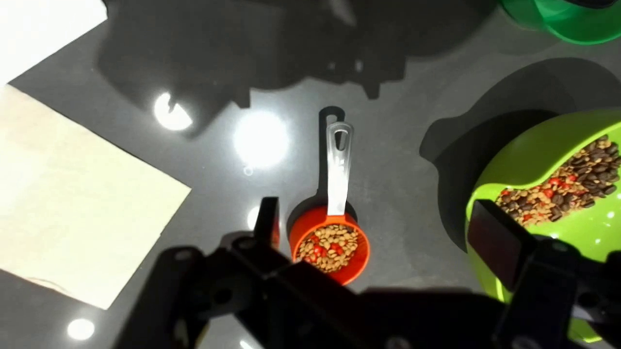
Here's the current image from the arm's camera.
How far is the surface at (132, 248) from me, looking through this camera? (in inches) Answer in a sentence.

I'd say 11.1 inches.

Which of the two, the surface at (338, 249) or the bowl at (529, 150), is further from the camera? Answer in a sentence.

The surface at (338, 249) is deeper.

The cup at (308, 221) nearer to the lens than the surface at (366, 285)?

Yes

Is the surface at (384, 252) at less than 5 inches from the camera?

No

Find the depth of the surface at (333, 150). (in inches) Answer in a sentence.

It's 10.1 inches away.

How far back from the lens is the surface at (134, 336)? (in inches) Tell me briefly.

Around 3.1 inches.

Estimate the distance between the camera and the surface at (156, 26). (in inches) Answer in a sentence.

The surface at (156, 26) sits about 9.2 inches away.

